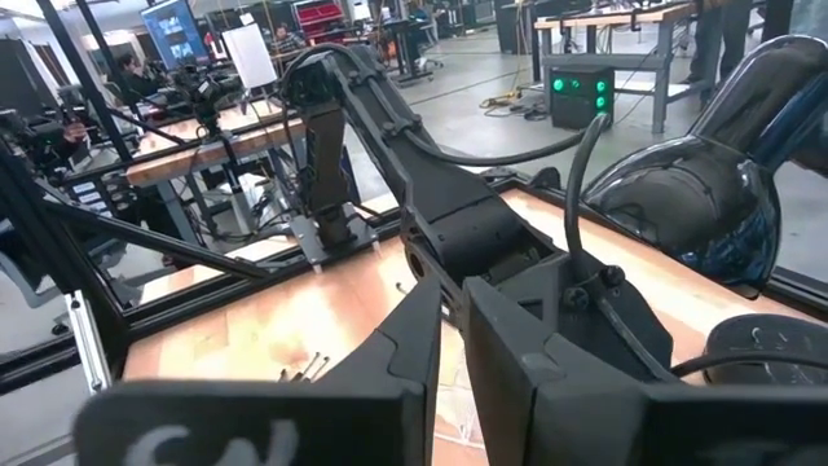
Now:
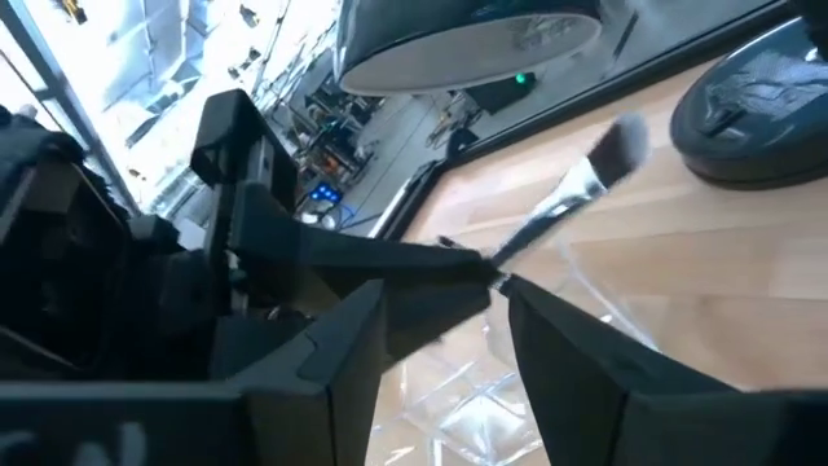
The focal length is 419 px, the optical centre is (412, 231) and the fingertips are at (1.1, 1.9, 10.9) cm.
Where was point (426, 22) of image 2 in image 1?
[669, 229]
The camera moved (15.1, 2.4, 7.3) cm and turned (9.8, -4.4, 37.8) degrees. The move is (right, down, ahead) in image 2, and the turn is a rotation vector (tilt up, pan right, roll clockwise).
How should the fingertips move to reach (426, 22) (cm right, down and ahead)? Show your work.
Match in image 1: (669, 229)
Lens distortion: small
With the camera's turn undone = (669, 229) rotated by (-9.8, 4.4, -37.8) degrees = (673, 124)
Parallax in x = 673 - 426 = 247 px
Pixels from centre = 673 - 412 = 261 px
Depth = (focal length * move right - pixels from centre * move ahead) / parallax = (419 * 15.1 - 261 * 7.3) / 247 = (6326.9 - 1905.3) / 247 = 4421.6 / 247 = 17.9 cm
Right of the camera = (x - centre x) * depth / focal length = (426 - 412) * 17.9 / 419 = 0.6 cm
Down from the camera = (y - centre y) * depth / focal length = (22 - 231) * 17.9 / 419 = -8.9 cm
From the fingertips = (right, down, depth) - fingertips = (0.6, -8.9, 17.9) - (1.1, 1.9, 10.9) = (-0.5, -10.8, 7.0) cm
Is that point where the fingertips would close? no
